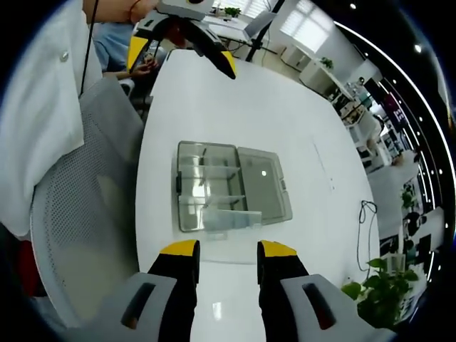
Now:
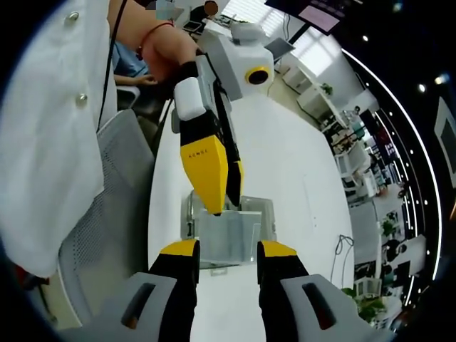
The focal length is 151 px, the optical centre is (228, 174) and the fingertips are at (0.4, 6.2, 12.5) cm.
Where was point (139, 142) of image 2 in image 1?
[125, 106]
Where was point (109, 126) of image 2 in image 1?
[92, 88]
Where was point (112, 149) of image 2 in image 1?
[96, 110]
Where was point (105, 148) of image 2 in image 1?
[88, 107]
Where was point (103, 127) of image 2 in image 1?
[86, 90]
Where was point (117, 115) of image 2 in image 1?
[101, 80]
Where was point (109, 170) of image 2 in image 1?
[94, 133]
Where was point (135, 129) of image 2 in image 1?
[119, 93]
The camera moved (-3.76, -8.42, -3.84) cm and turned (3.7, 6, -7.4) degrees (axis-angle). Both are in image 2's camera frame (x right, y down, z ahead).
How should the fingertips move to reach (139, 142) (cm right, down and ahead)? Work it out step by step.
Match in image 1: (125, 106)
Lens distortion: too large to triangulate
Depth by eye ≈ 24.9 cm
Right of the camera ≈ -17.1 cm
Down from the camera ≈ -6.2 cm
Offset = (right, down, depth) - fingertips = (-17.1, -6.2, 24.9) - (0.4, 6.2, 12.5) = (-17.5, -12.4, 12.4) cm
Between the fingers? no
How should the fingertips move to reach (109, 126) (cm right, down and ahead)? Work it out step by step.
Match in image 1: (92, 88)
Lens distortion: too large to triangulate
Depth by eye ≈ 15.8 cm
Right of the camera ≈ -17.0 cm
Down from the camera ≈ -6.9 cm
Offset = (right, down, depth) - fingertips = (-17.0, -6.9, 15.8) - (0.4, 6.2, 12.5) = (-17.4, -13.1, 3.3) cm
Between the fingers? no
